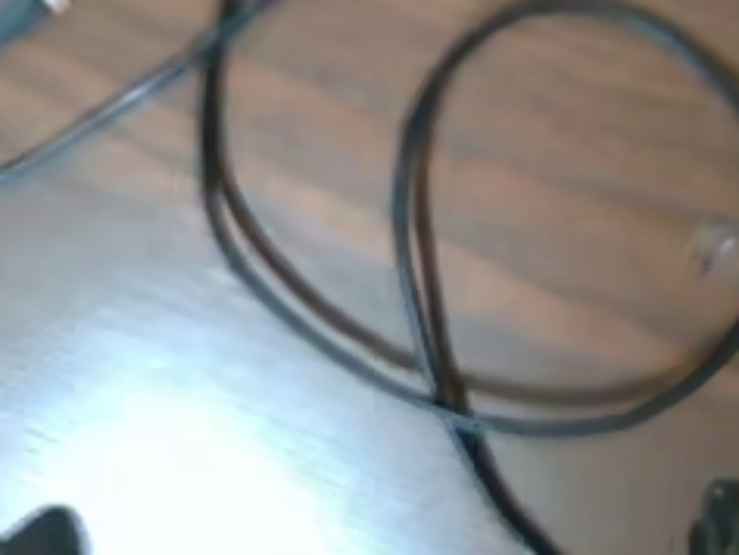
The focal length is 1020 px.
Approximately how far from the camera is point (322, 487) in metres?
0.310

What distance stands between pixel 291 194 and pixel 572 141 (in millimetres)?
83

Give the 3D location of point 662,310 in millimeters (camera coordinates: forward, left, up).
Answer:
(285, -82, -9)

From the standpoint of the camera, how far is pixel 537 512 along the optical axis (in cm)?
30.0

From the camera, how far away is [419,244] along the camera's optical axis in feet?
0.965

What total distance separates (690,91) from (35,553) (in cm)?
23.3

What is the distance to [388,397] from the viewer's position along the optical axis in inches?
11.91

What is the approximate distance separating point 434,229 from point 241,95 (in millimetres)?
69

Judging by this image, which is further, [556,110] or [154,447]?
[154,447]

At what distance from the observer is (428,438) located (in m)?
0.302

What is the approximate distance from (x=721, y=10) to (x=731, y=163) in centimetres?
4.1

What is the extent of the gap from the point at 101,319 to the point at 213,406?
4.4 cm

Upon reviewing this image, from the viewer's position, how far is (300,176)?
11.71 inches

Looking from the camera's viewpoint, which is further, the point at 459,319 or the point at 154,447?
the point at 154,447

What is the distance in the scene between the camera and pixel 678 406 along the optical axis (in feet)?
0.945

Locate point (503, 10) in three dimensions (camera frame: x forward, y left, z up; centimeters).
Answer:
(28.0, -3.8, 7.5)

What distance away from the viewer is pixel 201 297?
1.012 ft

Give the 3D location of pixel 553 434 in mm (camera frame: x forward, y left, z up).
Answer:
(292, -53, -45)

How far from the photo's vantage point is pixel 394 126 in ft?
0.953

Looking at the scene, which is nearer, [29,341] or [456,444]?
[456,444]

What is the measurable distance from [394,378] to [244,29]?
11.2cm
